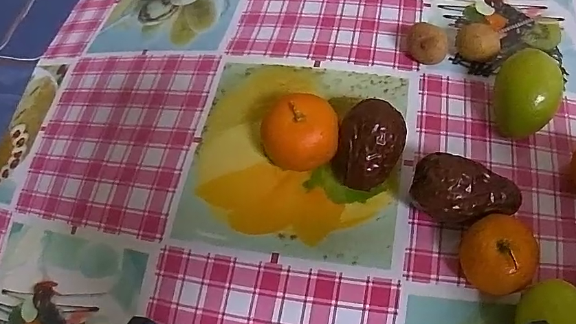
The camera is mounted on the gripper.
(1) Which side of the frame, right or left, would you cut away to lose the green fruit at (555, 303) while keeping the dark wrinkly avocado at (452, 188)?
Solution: Right.
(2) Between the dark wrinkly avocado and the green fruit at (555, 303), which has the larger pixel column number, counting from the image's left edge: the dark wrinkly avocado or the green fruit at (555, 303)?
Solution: The green fruit.
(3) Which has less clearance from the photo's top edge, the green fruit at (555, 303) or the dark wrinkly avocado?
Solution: The dark wrinkly avocado.
